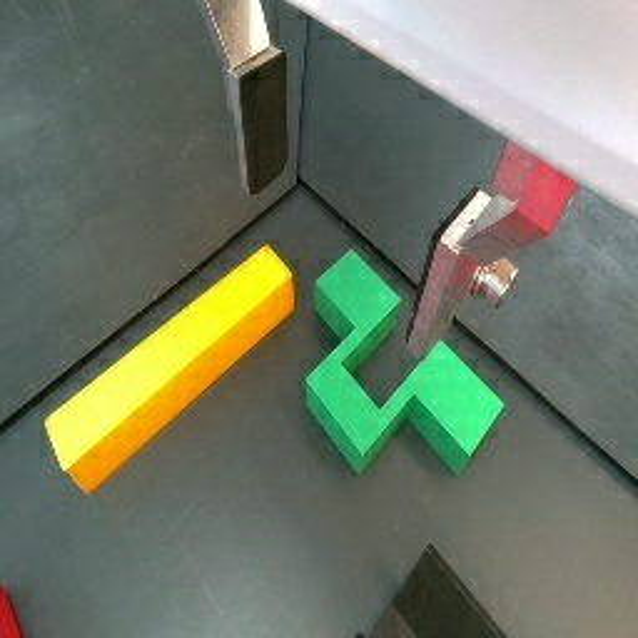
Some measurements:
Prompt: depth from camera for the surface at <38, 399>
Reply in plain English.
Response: Maybe 31.9 cm.

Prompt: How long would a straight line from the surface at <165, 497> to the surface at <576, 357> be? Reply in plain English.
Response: Just about 32.3 cm.

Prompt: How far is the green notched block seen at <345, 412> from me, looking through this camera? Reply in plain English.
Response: Maybe 28.2 cm.

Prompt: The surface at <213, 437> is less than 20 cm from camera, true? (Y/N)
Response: N

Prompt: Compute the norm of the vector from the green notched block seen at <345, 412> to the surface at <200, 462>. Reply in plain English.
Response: Just about 11.4 cm.

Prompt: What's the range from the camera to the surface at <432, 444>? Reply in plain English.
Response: That's 29.9 cm.

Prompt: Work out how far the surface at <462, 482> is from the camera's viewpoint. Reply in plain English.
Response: The surface at <462, 482> sits about 28.9 cm away.

